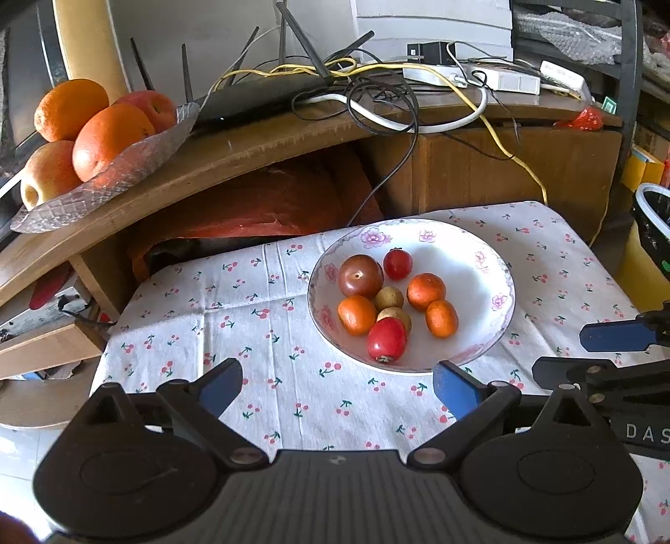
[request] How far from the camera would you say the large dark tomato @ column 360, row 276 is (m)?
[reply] The camera is 0.264 metres from the large dark tomato @ column 360, row 276.
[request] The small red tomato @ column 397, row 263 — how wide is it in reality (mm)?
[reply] Approximately 29 millimetres.
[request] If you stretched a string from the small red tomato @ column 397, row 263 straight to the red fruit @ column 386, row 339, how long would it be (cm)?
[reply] About 9.5 centimetres, straight-line.
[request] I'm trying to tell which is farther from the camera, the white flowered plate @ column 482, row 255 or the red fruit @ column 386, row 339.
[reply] The white flowered plate, by depth.
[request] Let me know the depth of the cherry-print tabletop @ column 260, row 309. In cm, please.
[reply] Its depth is about 30.2 centimetres.
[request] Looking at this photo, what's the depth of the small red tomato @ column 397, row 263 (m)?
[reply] Somewhere near 0.289 metres.
